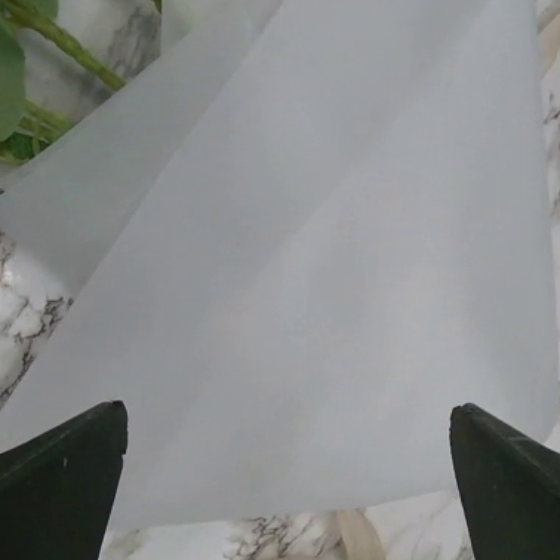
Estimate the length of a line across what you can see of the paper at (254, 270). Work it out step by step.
Actual span ≈ 18.1 cm
Opposite edges: (241, 62), (270, 513)
Span in the image = √((270 - 241)² + (513 - 62)²) = 452 px
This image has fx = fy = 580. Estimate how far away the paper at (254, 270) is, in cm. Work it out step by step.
Distance = focal length × actual span / span in the image = 580 × 18.1 / 452 = 23.2 cm
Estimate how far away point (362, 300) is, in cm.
23.3
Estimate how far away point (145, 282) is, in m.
0.206
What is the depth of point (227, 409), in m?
0.227
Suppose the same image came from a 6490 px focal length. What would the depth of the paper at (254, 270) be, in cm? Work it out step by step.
Distance = focal length × actual span / span in the image = 6490 × 18.1 / 452 = 259.9 cm
